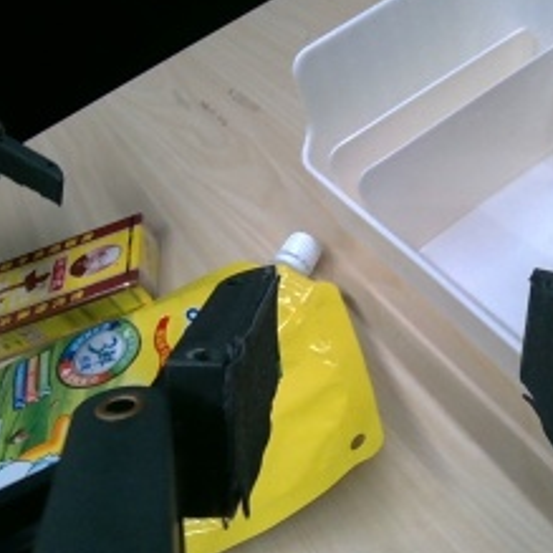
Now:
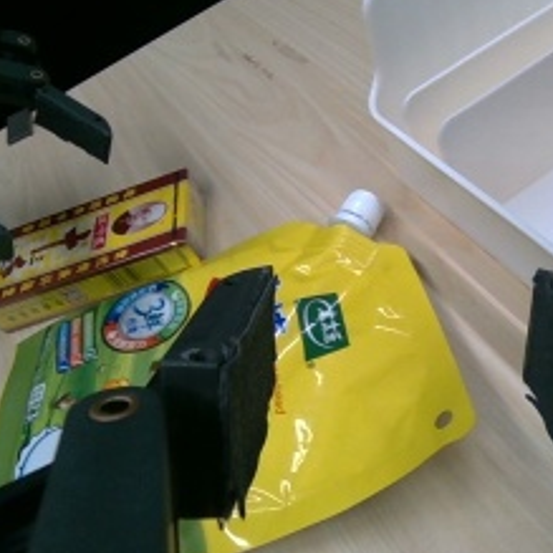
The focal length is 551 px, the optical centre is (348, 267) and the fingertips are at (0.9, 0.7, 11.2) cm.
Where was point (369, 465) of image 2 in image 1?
[295, 485]
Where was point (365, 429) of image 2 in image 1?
[293, 451]
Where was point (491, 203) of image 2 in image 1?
[402, 247]
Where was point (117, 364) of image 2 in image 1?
[69, 399]
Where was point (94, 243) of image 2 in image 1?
[52, 285]
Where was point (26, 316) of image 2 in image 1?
out of view
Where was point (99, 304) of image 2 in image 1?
[55, 343]
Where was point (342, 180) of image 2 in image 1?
[285, 222]
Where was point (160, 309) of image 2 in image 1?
[112, 346]
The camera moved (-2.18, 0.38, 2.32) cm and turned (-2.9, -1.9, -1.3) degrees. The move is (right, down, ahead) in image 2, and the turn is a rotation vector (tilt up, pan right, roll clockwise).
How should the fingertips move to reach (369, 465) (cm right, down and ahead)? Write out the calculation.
Match in image 1: (295, 485)
Lens distortion: small
Without the rotation = (295, 485) rotated by (2.9, 1.9, 1.3) degrees = (310, 452)
Shift in x = 310 - 369 = -59 px
Pixels from centre = 310 - 348 = -38 px
Depth = (focal length * move right - pixels from centre * move ahead) / shift = (551 * (-2.18) - (-38) * 2.32) / (-59) = (-1201.18 - (-88.16)) / (-59) = -1113.02 / (-59) = 18.9 cm
Right of the camera = (x - centre x) * depth / focal length = (369 - 348) * 18.9 / 551 = 0.7 cm
Down from the camera = (y - centre y) * depth / focal length = (465 - 267) * 18.9 / 551 = 6.8 cm
Offset = (right, down, depth) - fingertips = (0.7, 6.8, 18.9) - (0.9, 0.7, 11.2) = (-0.2, 6.1, 7.7) cm
Between the fingers? no
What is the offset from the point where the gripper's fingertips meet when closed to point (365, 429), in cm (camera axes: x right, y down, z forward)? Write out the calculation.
Match in image 1: (293, 451)
Lens distortion: small
Without the rotation = (293, 451) rotated by (2.9, 1.9, 1.3) degrees = (308, 419)
Shift in x = 308 - 365 = -57 px
Pixels from centre = 308 - 348 = -40 px
Depth = (focal length * move right - pixels from centre * move ahead) / shift = (551 * (-2.18) - (-40) * 2.32) / (-57) = (-1201.18 - (-92.8)) / (-57) = -1108.38 / (-57) = 19.4 cm
Right of the camera = (x - centre x) * depth / focal length = (365 - 348) * 19.4 / 551 = 0.6 cm
Down from the camera = (y - centre y) * depth / focal length = (429 - 267) * 19.4 / 551 = 5.7 cm
Offset = (right, down, depth) - fingertips = (0.6, 5.7, 19.4) - (0.9, 0.7, 11.2) = (-0.3, 5.0, 8.2) cm
Between the fingers? no
